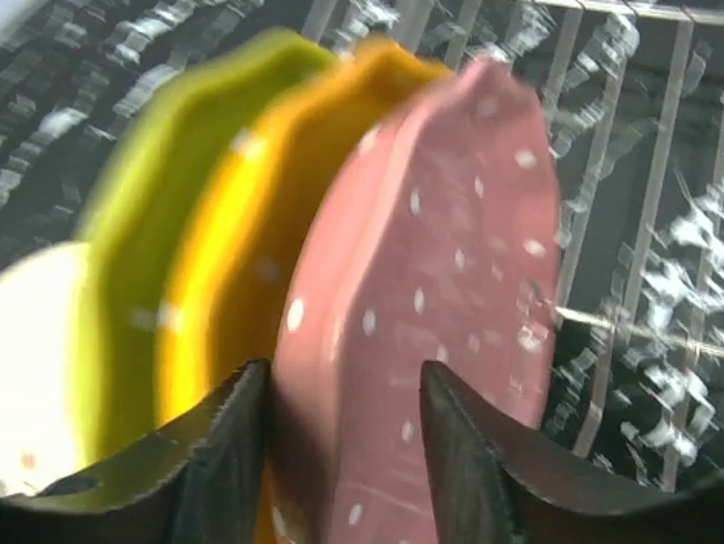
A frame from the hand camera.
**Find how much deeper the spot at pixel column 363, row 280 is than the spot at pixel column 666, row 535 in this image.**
3.1 inches

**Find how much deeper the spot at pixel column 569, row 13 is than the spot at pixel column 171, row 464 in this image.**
12.1 inches

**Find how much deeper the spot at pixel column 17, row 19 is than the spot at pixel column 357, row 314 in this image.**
14.0 inches

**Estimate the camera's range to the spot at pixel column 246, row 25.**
16.9 inches

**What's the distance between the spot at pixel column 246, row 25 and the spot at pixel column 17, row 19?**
7.8 inches

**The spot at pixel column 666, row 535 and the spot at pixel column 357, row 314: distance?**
3.2 inches

